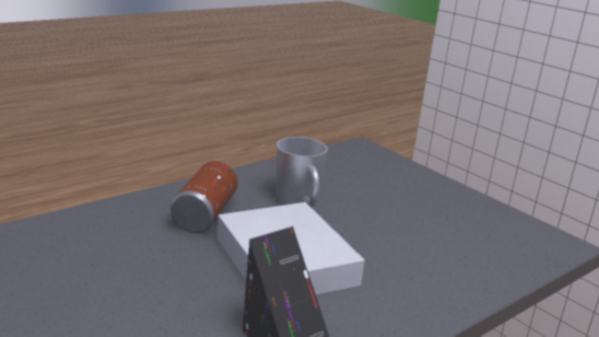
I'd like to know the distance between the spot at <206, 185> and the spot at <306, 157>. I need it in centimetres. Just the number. 15.8
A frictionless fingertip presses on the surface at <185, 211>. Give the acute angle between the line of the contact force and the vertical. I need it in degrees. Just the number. 90
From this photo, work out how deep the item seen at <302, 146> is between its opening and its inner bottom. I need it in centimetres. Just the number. 9.2
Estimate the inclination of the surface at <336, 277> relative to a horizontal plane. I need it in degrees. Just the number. 90
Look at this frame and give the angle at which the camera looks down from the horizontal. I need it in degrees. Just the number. 24
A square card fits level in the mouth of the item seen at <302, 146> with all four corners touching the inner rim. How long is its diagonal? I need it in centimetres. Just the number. 7.4
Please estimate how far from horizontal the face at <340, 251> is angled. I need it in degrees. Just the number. 0
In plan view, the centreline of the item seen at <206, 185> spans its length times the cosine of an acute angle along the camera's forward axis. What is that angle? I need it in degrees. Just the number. 9
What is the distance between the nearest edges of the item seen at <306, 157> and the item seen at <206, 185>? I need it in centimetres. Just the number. 6.1
